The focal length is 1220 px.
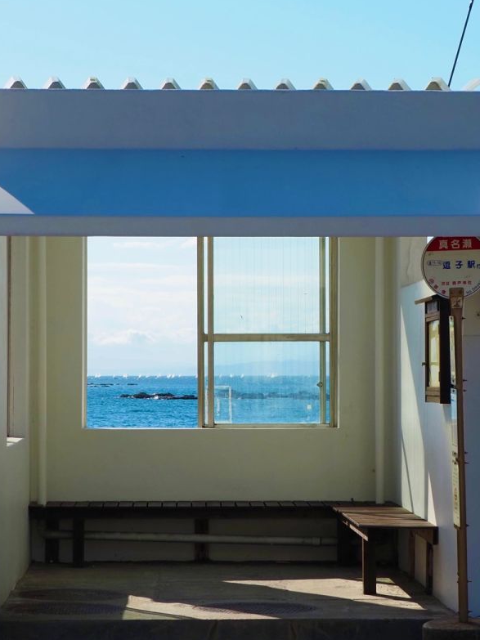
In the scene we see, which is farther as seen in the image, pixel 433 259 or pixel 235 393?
pixel 235 393

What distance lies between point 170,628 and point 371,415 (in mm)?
3491

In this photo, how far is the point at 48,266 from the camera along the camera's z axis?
408 inches

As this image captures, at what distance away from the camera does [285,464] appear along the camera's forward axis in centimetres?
1046

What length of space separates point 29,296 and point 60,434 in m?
1.24

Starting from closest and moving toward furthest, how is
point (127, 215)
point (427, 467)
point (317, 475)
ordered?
point (127, 215)
point (427, 467)
point (317, 475)

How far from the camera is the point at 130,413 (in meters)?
74.6

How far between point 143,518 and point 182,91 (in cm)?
389

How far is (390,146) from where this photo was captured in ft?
25.7

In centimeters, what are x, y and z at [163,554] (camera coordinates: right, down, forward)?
(-66, 200, 1034)

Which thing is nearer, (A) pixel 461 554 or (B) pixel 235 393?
(A) pixel 461 554

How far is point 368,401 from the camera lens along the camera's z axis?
10.5 meters

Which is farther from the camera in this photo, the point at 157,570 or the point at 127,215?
the point at 157,570

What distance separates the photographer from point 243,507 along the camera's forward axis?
9968 mm

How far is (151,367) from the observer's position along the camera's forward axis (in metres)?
33.1

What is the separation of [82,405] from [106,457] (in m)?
0.50

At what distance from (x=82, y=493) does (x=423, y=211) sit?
4.54m

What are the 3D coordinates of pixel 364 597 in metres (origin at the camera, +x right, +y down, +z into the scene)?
(0.87, 1.95, 8.50)

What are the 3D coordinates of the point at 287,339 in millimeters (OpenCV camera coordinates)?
(416, 173, 10678)

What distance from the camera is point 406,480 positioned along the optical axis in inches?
381

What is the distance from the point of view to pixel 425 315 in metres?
8.49

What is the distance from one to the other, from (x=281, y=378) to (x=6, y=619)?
385cm

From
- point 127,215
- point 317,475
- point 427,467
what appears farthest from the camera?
point 317,475
